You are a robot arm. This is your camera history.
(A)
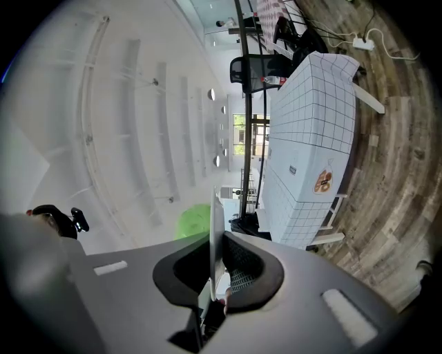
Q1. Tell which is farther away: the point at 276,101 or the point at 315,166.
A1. point at 276,101

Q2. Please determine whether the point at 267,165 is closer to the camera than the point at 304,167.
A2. no

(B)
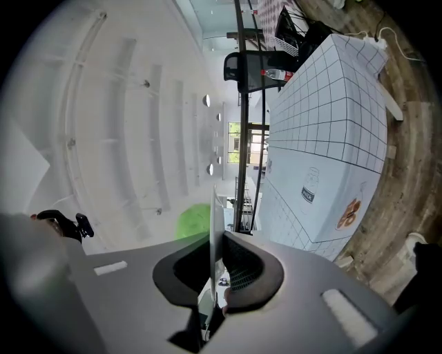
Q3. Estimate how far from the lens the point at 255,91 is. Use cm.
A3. 71.3

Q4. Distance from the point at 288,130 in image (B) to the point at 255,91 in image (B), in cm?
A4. 50.2

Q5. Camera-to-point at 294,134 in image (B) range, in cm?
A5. 47.5

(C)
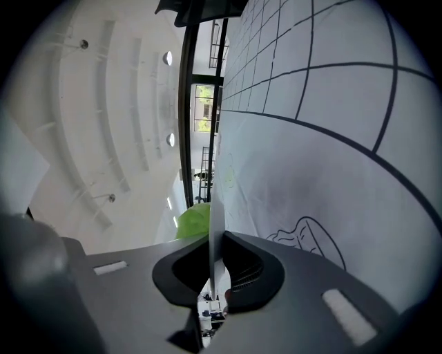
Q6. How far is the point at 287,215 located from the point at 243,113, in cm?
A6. 20.9

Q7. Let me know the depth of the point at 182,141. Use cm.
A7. 69.9

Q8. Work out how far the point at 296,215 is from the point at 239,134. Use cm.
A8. 20.5

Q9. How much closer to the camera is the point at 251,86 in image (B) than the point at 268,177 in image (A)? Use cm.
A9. 38.2

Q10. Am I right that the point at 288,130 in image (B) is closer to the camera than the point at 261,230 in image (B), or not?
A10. yes

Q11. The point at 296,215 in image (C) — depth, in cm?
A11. 7.7

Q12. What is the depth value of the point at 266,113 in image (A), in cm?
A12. 108.4

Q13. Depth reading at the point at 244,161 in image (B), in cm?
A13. 110.1

